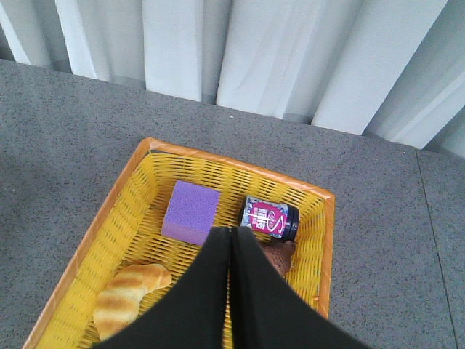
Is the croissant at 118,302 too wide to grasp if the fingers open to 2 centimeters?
Yes.
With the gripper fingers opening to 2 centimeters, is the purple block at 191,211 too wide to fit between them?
Yes.
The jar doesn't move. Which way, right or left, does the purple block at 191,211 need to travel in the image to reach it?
Right.
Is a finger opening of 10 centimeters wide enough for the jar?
Yes.
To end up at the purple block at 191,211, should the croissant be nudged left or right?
Right.
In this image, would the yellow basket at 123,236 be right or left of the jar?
Left.
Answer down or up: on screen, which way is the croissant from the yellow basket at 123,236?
Down.
